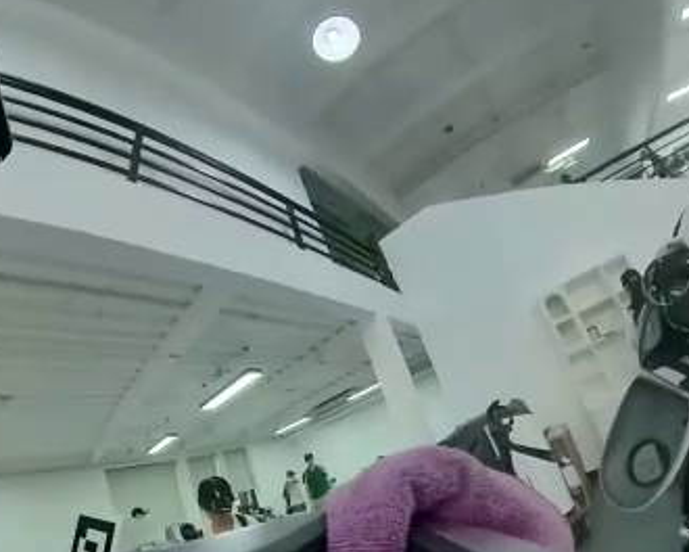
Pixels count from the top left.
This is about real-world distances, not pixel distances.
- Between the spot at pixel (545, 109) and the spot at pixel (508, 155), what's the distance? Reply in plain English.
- The distance of the spot at pixel (545, 109) from the spot at pixel (508, 155) is about 1.27 m.
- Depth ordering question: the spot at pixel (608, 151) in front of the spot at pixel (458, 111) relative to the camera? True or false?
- False.
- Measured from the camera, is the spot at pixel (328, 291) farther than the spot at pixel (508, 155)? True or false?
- False.
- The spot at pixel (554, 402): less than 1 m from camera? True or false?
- False.
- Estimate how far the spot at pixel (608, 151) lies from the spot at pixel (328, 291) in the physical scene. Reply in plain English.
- Taking depth into account, the spot at pixel (328, 291) and the spot at pixel (608, 151) are 8.14 m apart.
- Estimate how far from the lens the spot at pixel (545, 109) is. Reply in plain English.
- In camera coordinates, the spot at pixel (545, 109) has a depth of 5.67 m.
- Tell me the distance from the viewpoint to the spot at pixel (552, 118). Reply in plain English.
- Relative to the camera, the spot at pixel (552, 118) sits at a depth of 5.86 m.
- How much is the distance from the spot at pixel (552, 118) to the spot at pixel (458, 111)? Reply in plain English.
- The actual distance between the spot at pixel (552, 118) and the spot at pixel (458, 111) is close to 2.31 m.
